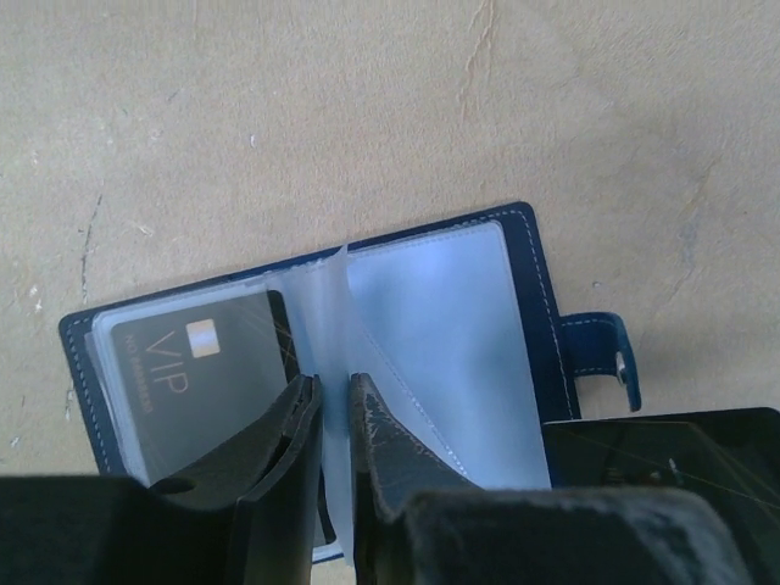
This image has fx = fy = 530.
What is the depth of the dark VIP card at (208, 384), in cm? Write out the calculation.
Physical size ≈ 5.5 cm
Edge pixels: (128, 404), (297, 364)
Size in the image = √((297 - 128)² + (404 - 364)²) = 174 px
Depth = focal length × physical size / size in the image = 530 × 5.5 / 174 = 16.8 cm
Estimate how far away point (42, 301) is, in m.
0.172
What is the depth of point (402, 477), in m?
0.076
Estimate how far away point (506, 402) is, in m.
0.171
